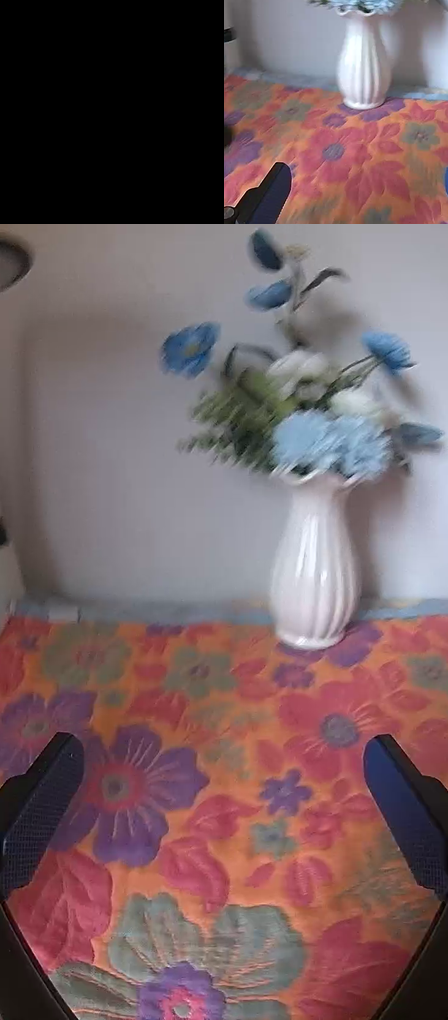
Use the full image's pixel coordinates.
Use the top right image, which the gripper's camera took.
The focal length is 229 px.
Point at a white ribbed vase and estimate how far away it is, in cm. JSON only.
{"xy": [361, 64], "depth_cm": 35.8}
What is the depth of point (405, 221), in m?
0.211
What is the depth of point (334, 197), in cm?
24.0
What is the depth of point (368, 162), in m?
0.288
